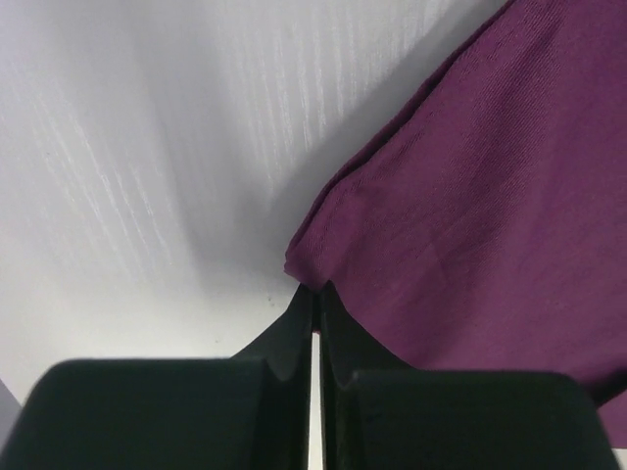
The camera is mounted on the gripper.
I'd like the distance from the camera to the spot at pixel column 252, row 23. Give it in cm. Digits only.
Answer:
9.8
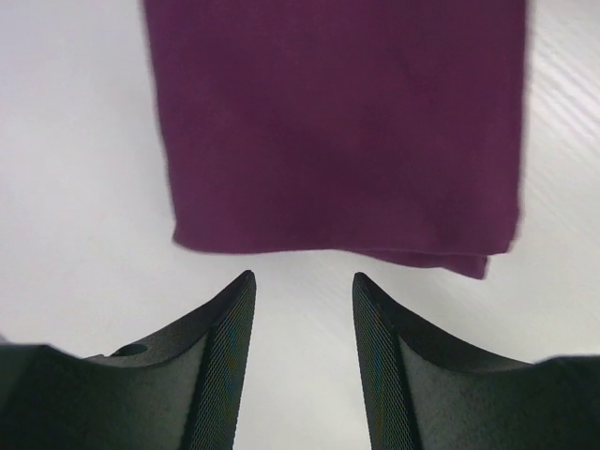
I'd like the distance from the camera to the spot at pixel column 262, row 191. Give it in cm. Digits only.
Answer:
23.7
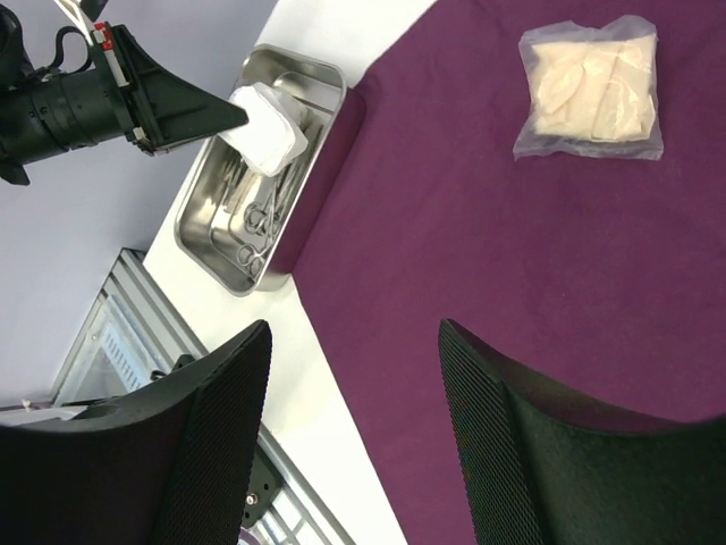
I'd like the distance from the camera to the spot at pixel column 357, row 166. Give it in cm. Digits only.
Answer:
42.7
